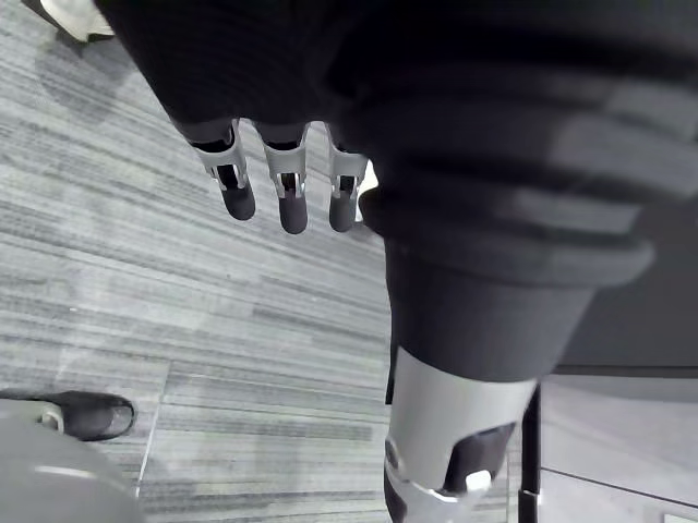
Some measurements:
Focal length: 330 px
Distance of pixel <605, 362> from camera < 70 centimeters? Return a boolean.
True
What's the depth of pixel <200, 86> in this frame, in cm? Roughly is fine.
8 centimeters from the camera.
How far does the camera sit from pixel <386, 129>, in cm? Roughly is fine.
About 6 centimeters.
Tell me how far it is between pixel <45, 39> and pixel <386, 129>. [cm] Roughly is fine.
Somewhere around 77 centimeters.
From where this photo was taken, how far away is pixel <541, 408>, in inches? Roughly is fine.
It's about 41 inches away.
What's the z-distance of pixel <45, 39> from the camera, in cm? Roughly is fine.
Its depth is about 52 centimeters.
